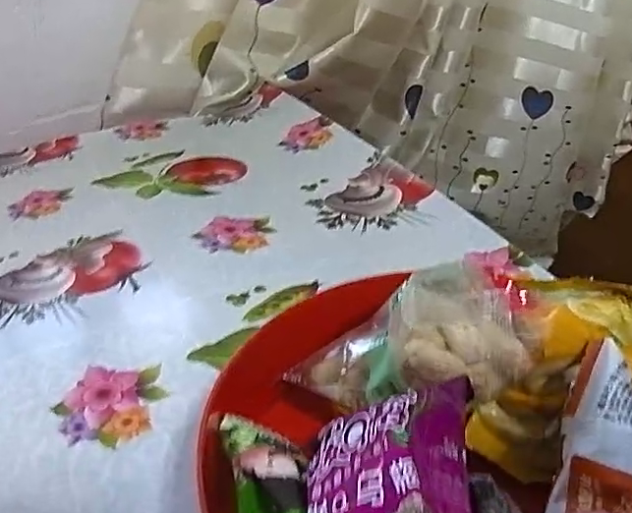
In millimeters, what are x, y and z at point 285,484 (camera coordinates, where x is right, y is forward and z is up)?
(-9, 154, -60)

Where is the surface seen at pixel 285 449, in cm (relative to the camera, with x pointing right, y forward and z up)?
(-1.0, 17.0, -5.5)

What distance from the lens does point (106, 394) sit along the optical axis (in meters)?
0.25

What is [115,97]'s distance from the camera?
1.828 ft

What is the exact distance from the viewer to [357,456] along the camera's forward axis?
0.14 metres

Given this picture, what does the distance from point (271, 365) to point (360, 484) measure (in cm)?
8.5

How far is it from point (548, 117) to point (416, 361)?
64.8 centimetres

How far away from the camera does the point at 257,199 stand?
1.371 ft

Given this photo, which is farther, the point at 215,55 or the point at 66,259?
the point at 215,55

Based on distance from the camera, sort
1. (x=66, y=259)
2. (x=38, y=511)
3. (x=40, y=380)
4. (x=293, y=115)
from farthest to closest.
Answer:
(x=293, y=115) > (x=66, y=259) > (x=40, y=380) > (x=38, y=511)

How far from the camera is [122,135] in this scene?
1.731 feet

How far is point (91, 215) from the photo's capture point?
1.280 ft

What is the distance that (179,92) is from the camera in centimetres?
56.7

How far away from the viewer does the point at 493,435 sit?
0.669 feet

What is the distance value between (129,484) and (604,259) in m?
0.88

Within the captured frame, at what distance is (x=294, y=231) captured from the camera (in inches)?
14.85

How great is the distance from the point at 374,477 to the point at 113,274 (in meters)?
0.24

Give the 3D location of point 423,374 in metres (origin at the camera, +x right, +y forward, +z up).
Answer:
(0.032, 0.175, -0.035)

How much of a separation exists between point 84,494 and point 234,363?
0.08 metres

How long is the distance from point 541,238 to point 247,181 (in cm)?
58.0

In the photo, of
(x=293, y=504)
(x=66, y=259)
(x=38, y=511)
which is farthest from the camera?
(x=66, y=259)

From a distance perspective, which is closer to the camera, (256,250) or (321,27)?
(256,250)

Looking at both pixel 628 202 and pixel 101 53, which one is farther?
pixel 628 202
